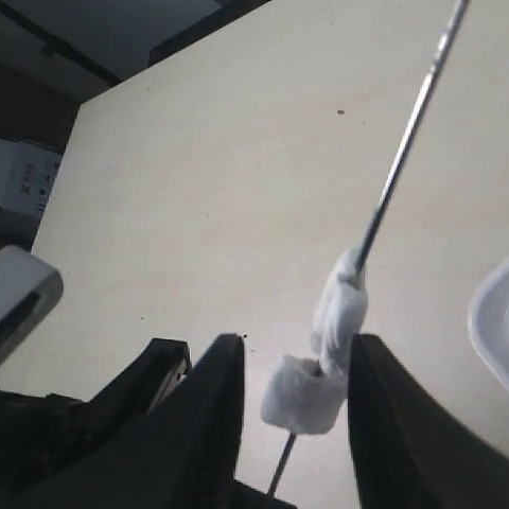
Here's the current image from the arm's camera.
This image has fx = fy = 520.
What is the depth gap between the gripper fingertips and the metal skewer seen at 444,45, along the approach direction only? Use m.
0.307
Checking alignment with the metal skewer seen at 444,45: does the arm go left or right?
right
